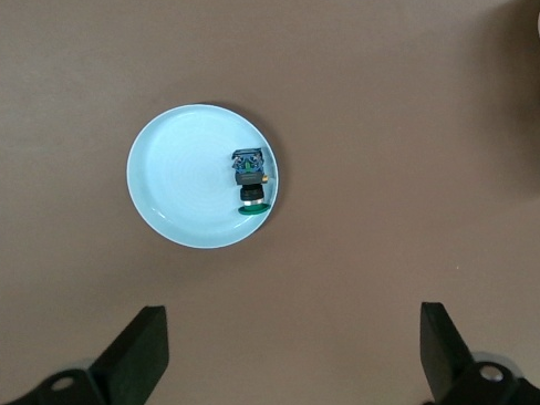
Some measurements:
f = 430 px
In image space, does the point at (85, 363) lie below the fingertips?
Yes
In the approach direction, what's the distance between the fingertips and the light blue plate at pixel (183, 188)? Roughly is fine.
38 cm
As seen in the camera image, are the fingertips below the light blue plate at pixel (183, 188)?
Yes
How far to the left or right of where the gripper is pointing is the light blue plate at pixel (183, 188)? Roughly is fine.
Left 17 cm
